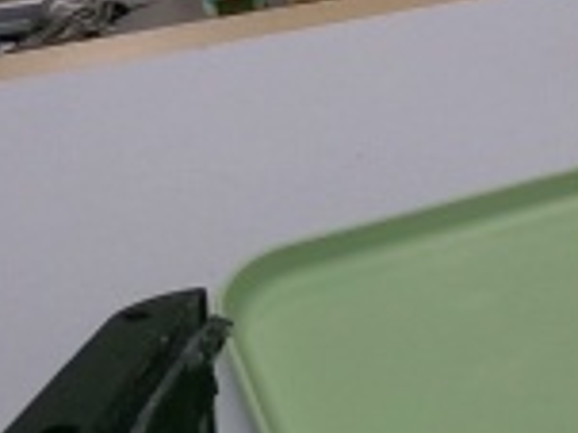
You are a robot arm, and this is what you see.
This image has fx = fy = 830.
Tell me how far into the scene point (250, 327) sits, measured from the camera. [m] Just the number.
0.299
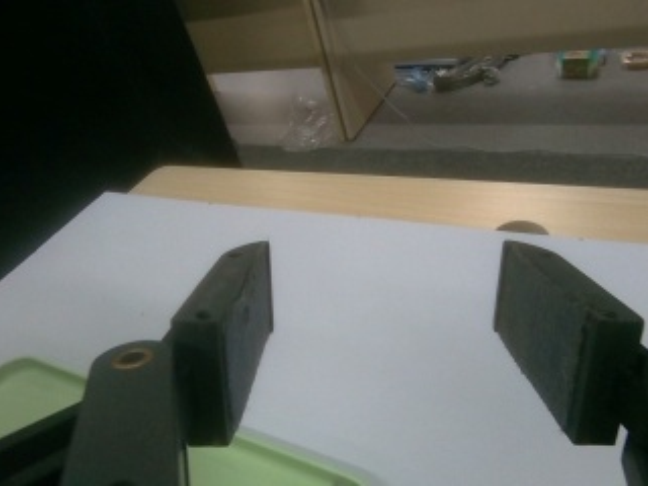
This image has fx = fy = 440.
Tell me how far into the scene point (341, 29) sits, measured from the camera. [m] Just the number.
1.662
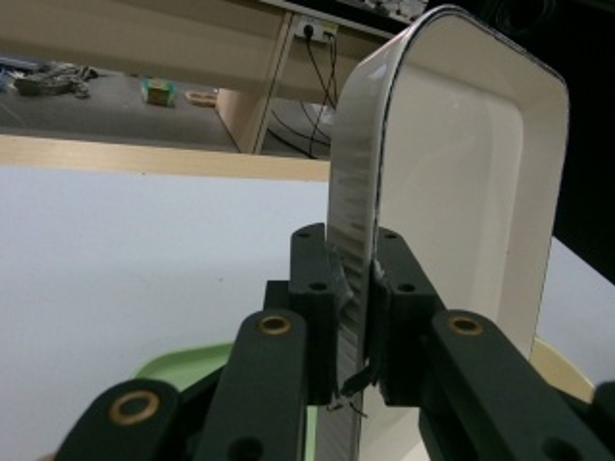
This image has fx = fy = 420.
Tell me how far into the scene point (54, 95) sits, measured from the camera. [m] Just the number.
1.960
